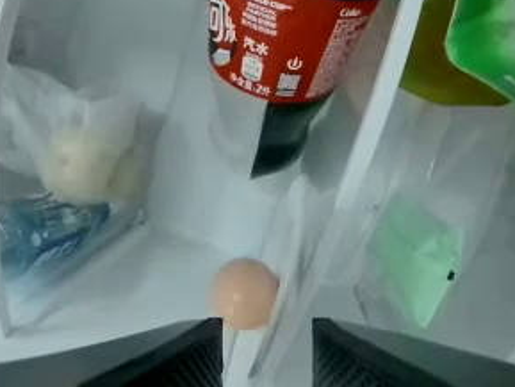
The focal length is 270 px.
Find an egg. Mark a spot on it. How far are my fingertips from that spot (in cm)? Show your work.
Where the fingertips would meet: pixel (246, 324), depth ≈ 10.7 cm
Egg: pixel (245, 288), depth ≈ 14.1 cm
Ahead = object depth − fingertip depth = 14.1 − 10.7 = 3.4 cm
Right of the fingertips ≈ -0.3 cm
Down from the fingertips ≈ -0.4 cm
Distance = √(ahead² + right² + down²) = √(3.4² + (-0.3)² + (-0.4)²) = 3.4 cm
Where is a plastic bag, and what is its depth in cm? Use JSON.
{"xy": [57, 136], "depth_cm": 22.6}
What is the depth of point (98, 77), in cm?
36.6
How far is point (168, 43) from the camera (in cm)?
35.3
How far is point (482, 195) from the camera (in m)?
0.347
